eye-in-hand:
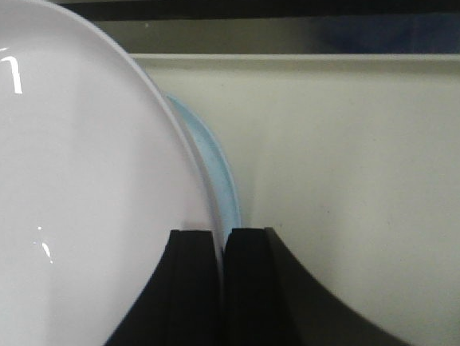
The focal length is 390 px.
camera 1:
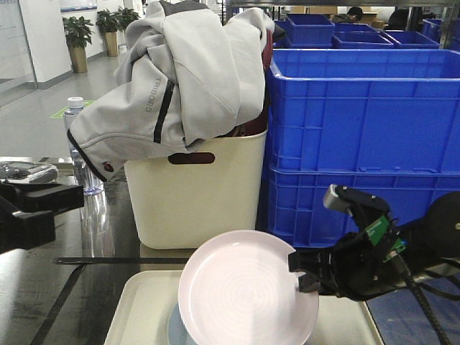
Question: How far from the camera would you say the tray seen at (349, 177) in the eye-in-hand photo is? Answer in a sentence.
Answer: The tray seen at (349, 177) in the eye-in-hand photo is at a depth of 19.1 centimetres.

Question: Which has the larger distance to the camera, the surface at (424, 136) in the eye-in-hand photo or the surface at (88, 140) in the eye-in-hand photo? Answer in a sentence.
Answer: Comparing the surface at (88, 140) in the eye-in-hand photo and the surface at (424, 136) in the eye-in-hand photo, the more distant object is the surface at (424, 136) in the eye-in-hand photo.

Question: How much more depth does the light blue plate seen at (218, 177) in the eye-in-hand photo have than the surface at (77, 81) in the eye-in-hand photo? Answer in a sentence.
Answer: Along the optical axis, the light blue plate seen at (218, 177) in the eye-in-hand photo is offset behind the surface at (77, 81) in the eye-in-hand photo by 6.3 centimetres.

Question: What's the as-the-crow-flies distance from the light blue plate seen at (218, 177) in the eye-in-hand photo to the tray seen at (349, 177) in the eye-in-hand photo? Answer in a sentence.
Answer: In the real scene, the light blue plate seen at (218, 177) in the eye-in-hand photo and the tray seen at (349, 177) in the eye-in-hand photo are separated by 6.6 centimetres, point to point.

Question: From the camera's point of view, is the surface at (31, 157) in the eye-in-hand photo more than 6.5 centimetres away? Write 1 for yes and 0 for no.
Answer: 1

